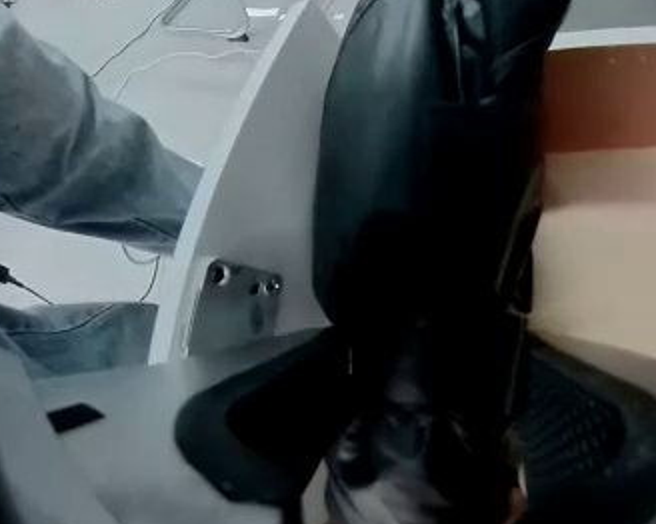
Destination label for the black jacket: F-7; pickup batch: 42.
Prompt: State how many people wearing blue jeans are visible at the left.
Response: There is one person in blue jeans at the left.

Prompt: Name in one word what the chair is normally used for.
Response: Sitting

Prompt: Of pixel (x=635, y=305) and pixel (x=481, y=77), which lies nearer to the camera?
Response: Pixel (x=481, y=77)

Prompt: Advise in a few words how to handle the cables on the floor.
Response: Lift gently, without yanking.

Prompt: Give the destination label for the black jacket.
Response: The destination label for the black jacket is F-7.

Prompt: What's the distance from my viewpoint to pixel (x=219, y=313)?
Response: About 103 millimeters

